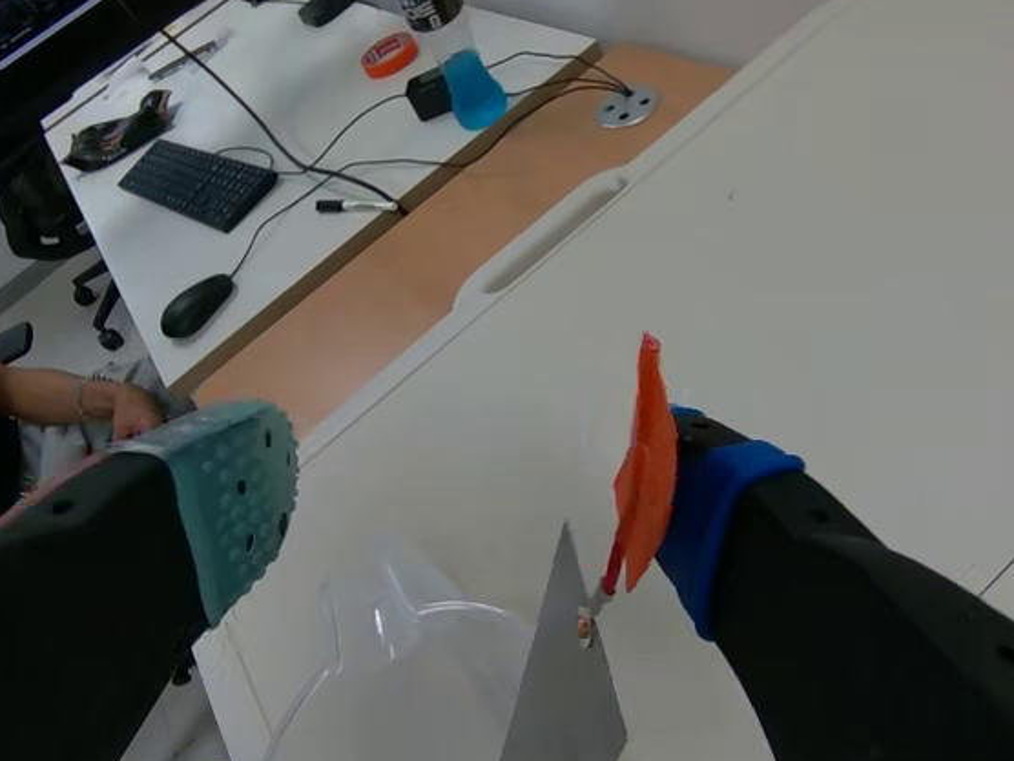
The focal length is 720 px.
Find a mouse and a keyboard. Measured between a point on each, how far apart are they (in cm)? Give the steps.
Mouse: pixel (201, 300), depth: about 87.2 cm
Keyboard: pixel (201, 185), depth: about 107.3 cm
Offset across the image: about 22.7 cm
Depth offset = 107.3 - 87.2 = 20.1 cm
Distance = sqrt(offset across the image^2 + depth offset^2) = sqrt(22.7^2 + 20.1^2) = 30.3 cm
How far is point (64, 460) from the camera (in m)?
1.047
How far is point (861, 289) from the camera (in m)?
0.308
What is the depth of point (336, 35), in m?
1.246
